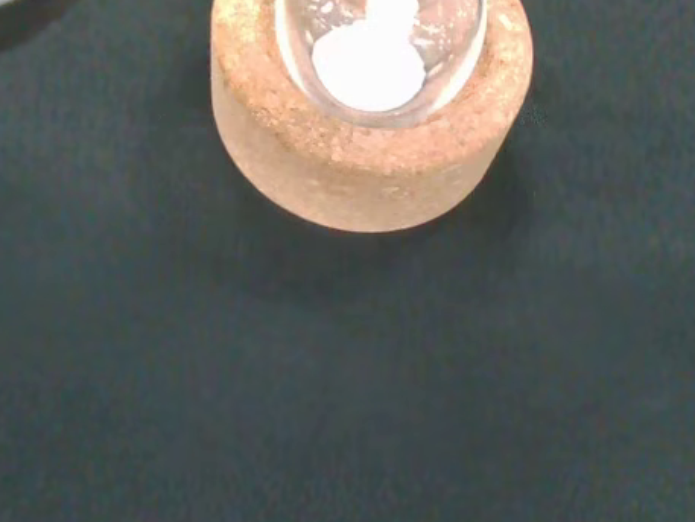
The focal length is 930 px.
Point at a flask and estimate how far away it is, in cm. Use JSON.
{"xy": [376, 50], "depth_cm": 22.1}
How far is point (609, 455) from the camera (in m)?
0.229
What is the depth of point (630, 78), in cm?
26.9
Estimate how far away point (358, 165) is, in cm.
21.2
